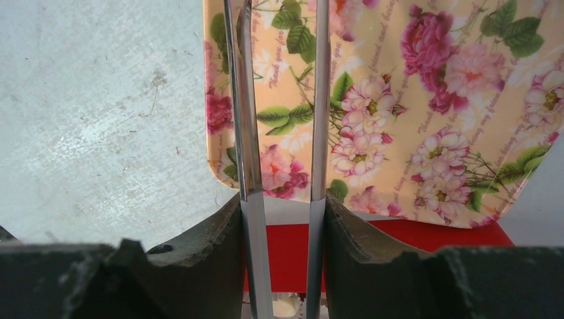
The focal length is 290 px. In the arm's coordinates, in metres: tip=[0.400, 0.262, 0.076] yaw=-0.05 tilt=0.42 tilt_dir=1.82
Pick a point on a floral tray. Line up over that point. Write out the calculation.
Floral tray: at (447, 73)
Where the gripper would land: (283, 194)
Offset right in the image ≈ 0.091 m
Offset up in the image ≈ 0.051 m
Image right, in the arm's axes = (cos(yaw), sin(yaw)) = (cos(-0.05), sin(-0.05)) = (0.999, -0.050)
Image up, in the arm's axes = (-sin(yaw), cos(yaw)) = (0.050, 0.999)
Move = offset right × image right + offset up × image up = 0.091 × (0.999, -0.050) + 0.051 × (0.050, 0.999) = (0.093, 0.046) m
Target = tip + move = (0.400, 0.262) + (0.093, 0.046) = (0.493, 0.308) m
Length of the move = √(0.093² + 0.046²) = 0.104 m
Lined up to begin with (within 0.02 m)? 0.104 ≥ 0.02, so no
